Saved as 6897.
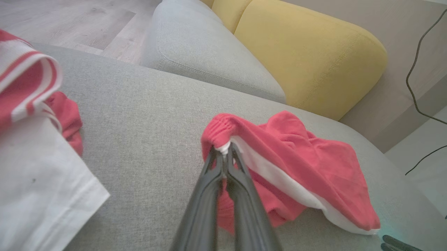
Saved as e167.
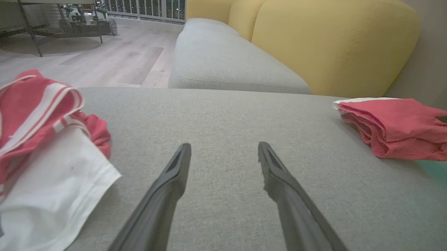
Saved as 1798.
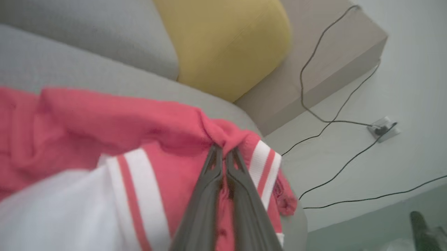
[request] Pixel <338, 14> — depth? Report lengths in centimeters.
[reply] 62.4 centimeters
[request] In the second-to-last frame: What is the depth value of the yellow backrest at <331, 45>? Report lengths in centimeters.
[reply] 64.3 centimeters
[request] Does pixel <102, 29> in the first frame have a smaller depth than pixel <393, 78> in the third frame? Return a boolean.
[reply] False
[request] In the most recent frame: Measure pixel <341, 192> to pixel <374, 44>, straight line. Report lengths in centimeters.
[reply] 62.9 centimeters
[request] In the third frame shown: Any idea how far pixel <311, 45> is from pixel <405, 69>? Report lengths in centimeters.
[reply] 42.6 centimeters
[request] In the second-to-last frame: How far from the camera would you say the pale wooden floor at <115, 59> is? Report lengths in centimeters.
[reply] 160.6 centimeters
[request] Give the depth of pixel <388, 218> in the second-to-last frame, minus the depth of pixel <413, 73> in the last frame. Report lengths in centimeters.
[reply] -47.0 centimeters
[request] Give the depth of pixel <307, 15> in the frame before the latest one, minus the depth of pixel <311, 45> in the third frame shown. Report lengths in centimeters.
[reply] 12.8 centimeters
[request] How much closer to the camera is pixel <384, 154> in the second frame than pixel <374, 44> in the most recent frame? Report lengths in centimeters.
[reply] 30.0 centimeters
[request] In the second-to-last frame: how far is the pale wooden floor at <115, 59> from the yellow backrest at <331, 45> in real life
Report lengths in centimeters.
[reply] 178.2 centimeters
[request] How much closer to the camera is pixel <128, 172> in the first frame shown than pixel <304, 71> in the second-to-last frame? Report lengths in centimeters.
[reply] 63.1 centimeters
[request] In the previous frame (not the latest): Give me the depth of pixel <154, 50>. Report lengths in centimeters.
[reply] 206.5 centimeters
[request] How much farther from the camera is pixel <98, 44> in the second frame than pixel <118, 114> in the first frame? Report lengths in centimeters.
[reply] 174.4 centimeters
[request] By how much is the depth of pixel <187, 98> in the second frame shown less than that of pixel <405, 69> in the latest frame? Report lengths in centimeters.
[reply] 31.5 centimeters
